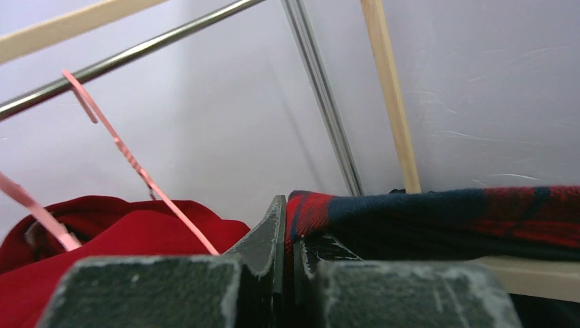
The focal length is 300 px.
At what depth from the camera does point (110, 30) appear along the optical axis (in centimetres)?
41.4

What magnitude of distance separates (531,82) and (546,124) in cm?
7.0

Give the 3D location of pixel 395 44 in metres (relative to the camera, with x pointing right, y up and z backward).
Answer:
(0.176, 0.210, -0.512)

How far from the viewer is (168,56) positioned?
46.4 centimetres

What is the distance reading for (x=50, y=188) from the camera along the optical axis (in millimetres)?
388

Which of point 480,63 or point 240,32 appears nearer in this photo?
point 480,63

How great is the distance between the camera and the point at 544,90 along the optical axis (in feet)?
1.335

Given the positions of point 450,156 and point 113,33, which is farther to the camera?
point 450,156

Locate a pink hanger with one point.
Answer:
[130, 160]

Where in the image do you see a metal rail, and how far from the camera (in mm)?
(137, 53), 243 mm

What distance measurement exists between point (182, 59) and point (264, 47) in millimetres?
162

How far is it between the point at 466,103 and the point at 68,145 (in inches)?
23.76

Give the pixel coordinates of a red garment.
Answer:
(102, 236)

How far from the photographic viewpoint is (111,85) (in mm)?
422

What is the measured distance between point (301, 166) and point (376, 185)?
220 millimetres

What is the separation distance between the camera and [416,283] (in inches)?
1.26

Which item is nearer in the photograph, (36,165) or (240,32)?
(36,165)

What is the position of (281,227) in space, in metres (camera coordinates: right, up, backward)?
(-0.004, -0.021, -0.100)

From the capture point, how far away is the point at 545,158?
0.455 metres

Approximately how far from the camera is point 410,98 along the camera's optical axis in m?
0.553
